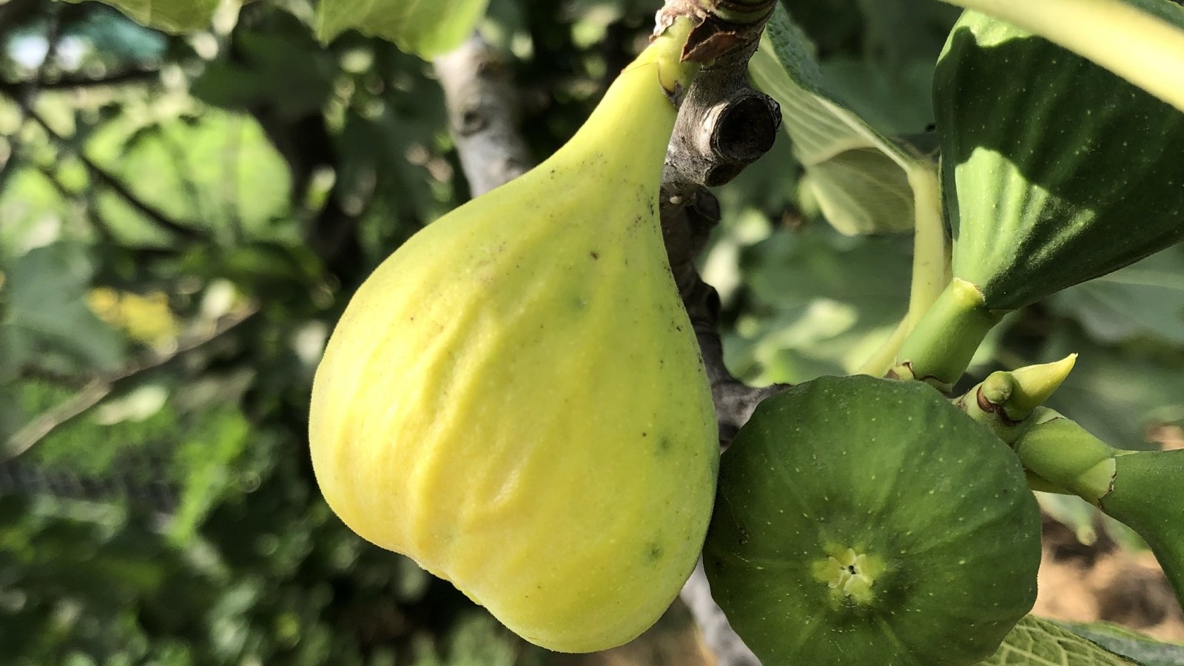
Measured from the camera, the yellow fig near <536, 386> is 13.2cm away.
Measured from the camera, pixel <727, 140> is 15.3cm away.
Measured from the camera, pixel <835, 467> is 14.2cm away.
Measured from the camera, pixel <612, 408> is 13.2cm away.
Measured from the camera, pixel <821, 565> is 14.3cm away.
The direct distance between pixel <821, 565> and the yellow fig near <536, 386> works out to 4.6cm.
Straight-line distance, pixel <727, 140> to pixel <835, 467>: 4.9cm.
